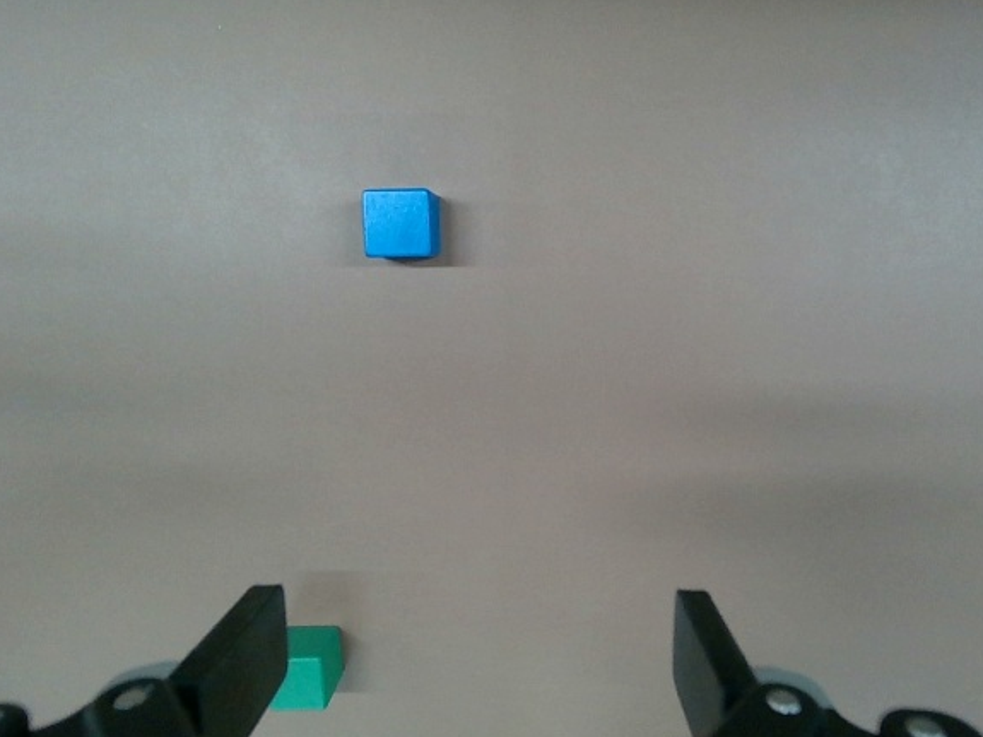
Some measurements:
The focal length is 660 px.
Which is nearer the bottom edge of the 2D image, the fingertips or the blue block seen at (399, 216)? the fingertips
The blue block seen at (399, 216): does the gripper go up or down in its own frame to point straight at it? up
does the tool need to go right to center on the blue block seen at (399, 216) no
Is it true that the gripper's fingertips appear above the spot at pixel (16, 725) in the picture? yes
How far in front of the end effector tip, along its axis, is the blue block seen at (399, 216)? 0.339 m
